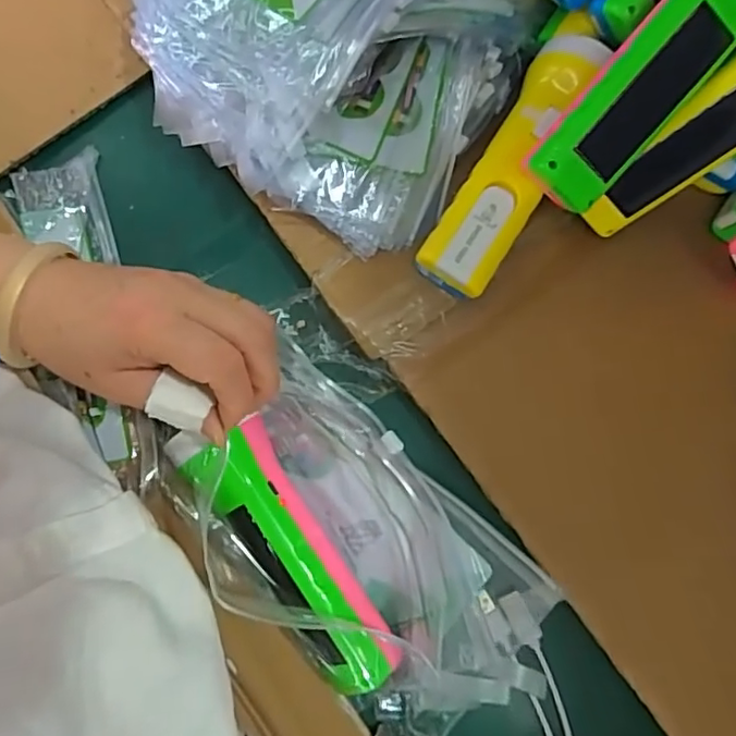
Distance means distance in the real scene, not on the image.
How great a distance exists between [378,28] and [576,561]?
12.34 inches

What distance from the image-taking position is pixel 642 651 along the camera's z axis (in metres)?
0.368

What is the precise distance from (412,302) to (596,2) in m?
0.197

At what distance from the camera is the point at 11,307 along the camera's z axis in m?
0.287

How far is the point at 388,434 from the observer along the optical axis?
34.3 centimetres

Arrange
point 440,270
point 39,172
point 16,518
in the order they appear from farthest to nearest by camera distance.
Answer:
point 39,172 > point 440,270 > point 16,518

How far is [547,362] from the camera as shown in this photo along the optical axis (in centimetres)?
40.0

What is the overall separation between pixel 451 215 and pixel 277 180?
10.1 centimetres

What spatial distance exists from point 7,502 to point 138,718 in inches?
4.26

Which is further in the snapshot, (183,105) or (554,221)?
(554,221)

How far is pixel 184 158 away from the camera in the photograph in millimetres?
393

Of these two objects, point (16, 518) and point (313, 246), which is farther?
point (313, 246)

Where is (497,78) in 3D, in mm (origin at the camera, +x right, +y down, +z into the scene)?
(78, -176, 375)

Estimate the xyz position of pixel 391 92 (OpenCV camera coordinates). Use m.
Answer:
(0.014, -0.162, 0.360)

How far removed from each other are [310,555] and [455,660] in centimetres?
8.4

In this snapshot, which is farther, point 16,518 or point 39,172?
point 39,172

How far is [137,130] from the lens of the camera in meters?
0.394

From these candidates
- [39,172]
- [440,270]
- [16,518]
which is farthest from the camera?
[39,172]

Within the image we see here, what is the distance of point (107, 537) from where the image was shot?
293mm

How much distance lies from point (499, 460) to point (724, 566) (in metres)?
0.137

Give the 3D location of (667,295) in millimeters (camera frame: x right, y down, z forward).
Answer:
(187, -47, 411)

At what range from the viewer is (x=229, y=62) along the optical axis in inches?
13.29

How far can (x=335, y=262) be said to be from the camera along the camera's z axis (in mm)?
377
